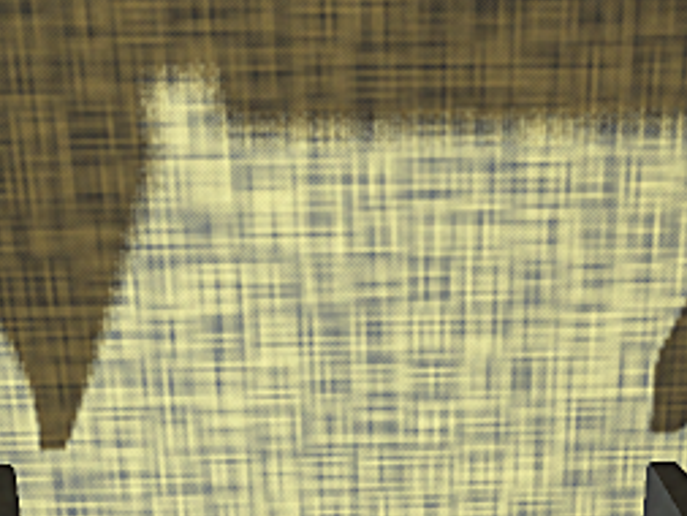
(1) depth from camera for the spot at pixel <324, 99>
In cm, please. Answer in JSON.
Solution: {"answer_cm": 11.2}
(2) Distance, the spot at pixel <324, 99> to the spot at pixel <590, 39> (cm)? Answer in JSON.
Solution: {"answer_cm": 3.4}
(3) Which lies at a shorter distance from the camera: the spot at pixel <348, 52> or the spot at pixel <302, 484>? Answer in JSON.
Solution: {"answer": "spot at pixel <348, 52>"}
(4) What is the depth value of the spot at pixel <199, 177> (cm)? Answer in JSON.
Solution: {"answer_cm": 11.6}
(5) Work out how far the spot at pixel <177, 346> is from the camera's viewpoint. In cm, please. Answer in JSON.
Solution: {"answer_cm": 12.5}
